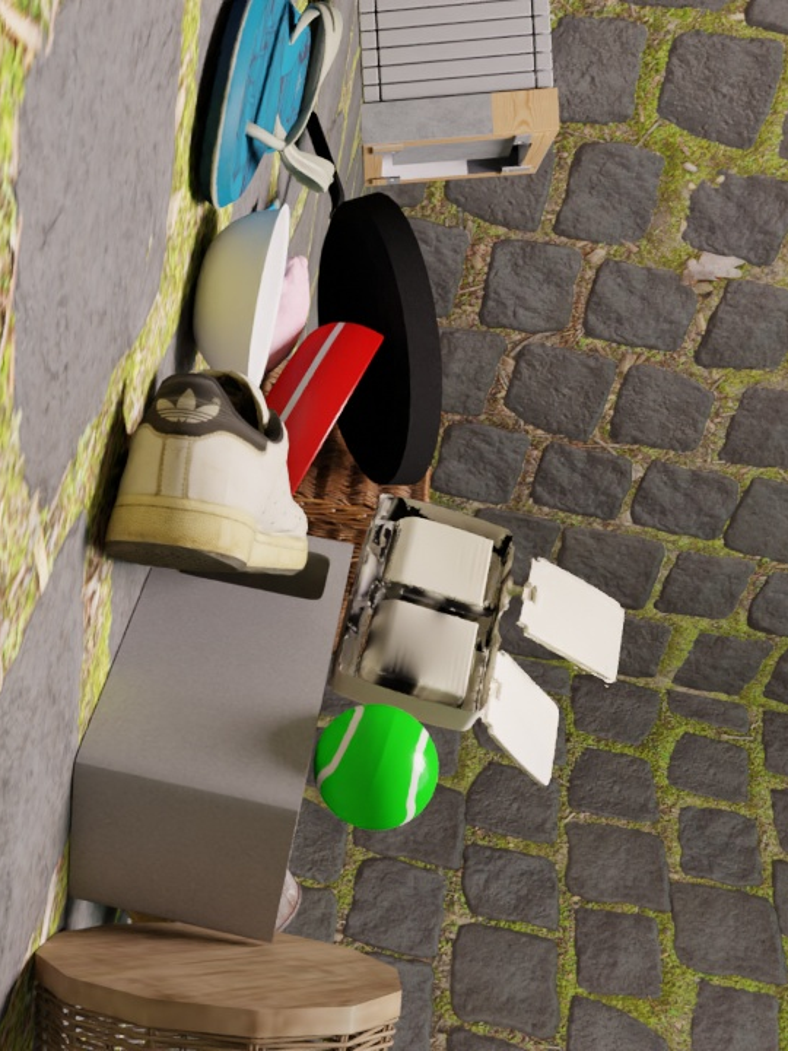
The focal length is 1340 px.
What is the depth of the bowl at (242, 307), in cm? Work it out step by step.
Edge pixels: (286, 204), (251, 385)
Actual span across the line of sight ≈ 10.4 cm
Span in pixels = √((286 - 251)² + (385 - 204)²) = 184 px
Distance = focal length × actual span / span in pixels = 1340 × 10.4 / 184 = 75.7 cm
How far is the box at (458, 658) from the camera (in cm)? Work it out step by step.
Edge pixels: (360, 566), (617, 679)
Actual span across the line of sight ≈ 17.7 cm
Span in pixels = √((617 - 360)² + (679 - 566)²) = 281 px
Distance = focal length × actual span / span in pixels = 1340 × 17.7 / 281 = 84.4 cm
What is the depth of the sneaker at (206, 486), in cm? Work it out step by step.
Edge pixels: (105, 530), (307, 530)
Actual span across the line of sight ≈ 10.6 cm
Span in pixels = 307 - 105 = 202 px
Distance = focal length × actual span / span in pixels = 1340 × 10.6 / 202 = 70.3 cm
